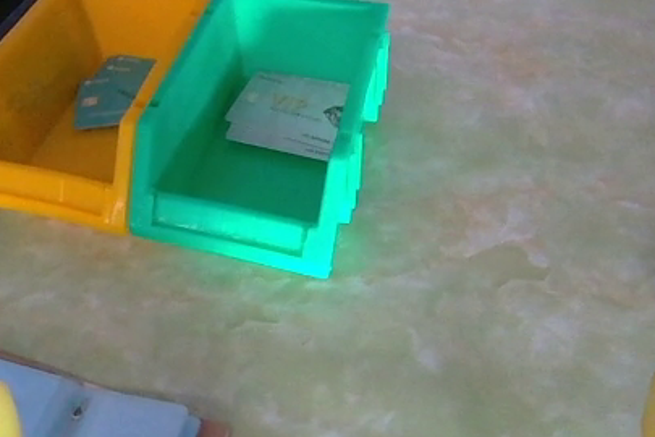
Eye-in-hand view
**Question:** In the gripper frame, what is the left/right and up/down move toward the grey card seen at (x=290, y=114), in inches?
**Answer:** 0.9 in left, then 3.4 in down.

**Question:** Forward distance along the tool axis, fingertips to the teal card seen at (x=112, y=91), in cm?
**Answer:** About 38.3 cm.

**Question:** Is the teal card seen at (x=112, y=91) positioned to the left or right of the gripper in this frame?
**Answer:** Left.

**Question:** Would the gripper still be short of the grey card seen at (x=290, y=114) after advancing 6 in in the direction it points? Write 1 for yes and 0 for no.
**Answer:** 1

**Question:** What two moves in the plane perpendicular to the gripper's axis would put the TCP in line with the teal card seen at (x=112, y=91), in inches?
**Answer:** 6.2 in left, then 3.1 in down.

